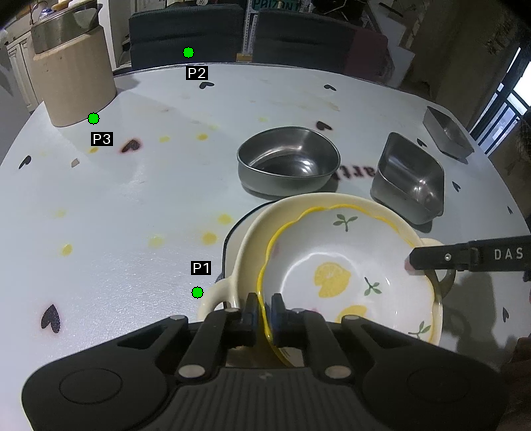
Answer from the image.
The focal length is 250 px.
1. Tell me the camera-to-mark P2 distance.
About 61.6 centimetres
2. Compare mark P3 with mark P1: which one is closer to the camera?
Mark P1
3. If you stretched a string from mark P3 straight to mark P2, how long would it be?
About 53.3 centimetres
